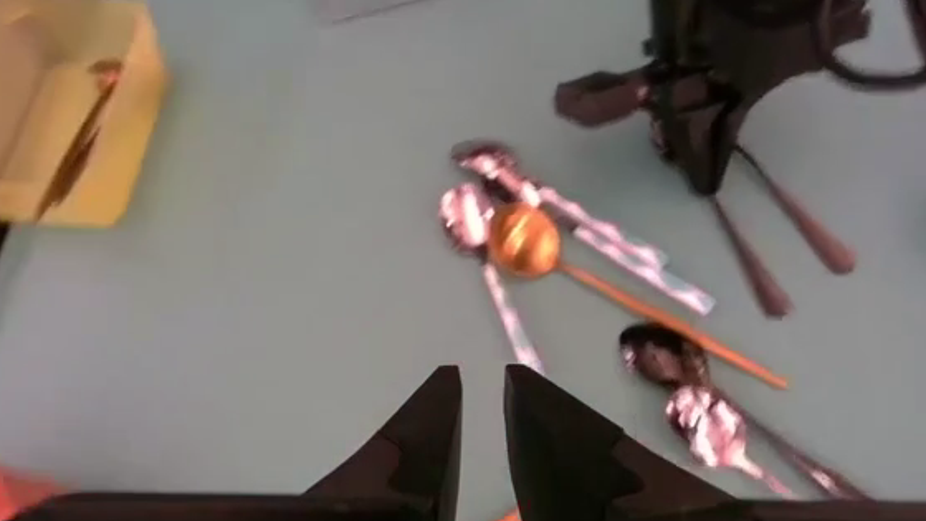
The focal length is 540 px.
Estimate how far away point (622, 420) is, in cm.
32.2
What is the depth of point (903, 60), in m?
0.392
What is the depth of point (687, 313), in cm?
34.1
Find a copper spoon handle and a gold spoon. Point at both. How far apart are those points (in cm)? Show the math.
Copper spoon handle: at (776, 303), depth: about 33.6 cm
Gold spoon: at (526, 235), depth: about 35.1 cm
Gap across the image: about 16.2 cm
Depth gap = 35.1 - 33.6 = 1.5 cm
Total distance = sqrt(gap across the image^2 + depth gap^2) = sqrt(16.2^2 + 1.5^2) = 16.3 cm
